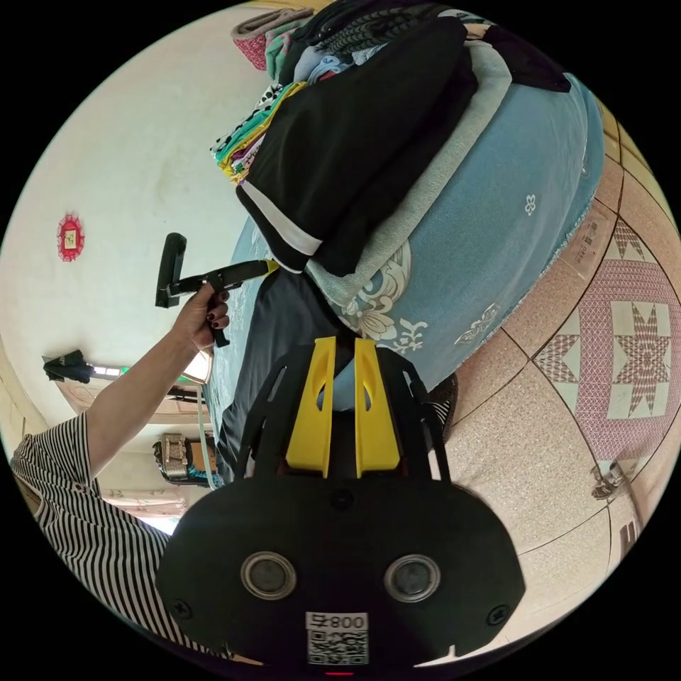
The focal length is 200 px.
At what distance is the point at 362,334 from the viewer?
0.260 metres

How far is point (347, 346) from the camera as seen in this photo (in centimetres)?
26.2

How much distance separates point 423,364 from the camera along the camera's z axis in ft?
1.060
